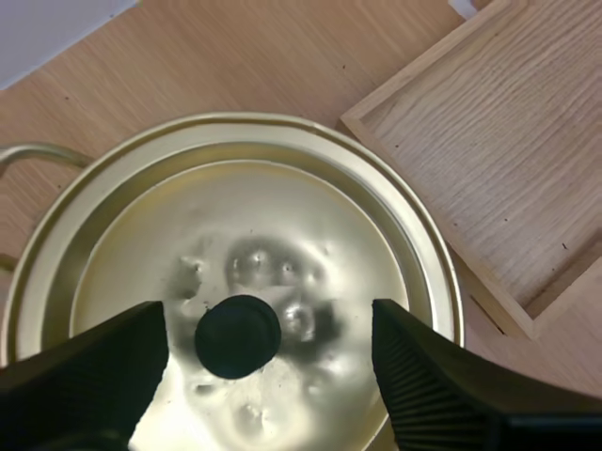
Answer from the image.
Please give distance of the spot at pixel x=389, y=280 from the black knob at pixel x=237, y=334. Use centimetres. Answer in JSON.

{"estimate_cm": 7}

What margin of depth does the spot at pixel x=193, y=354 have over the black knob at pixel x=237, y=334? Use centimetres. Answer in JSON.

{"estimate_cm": 2}

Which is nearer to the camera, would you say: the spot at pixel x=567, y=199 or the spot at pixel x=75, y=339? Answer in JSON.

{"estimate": "spot at pixel x=75, y=339"}

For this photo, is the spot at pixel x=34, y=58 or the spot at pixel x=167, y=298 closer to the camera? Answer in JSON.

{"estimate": "spot at pixel x=167, y=298"}

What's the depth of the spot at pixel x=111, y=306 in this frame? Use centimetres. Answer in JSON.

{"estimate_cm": 14}

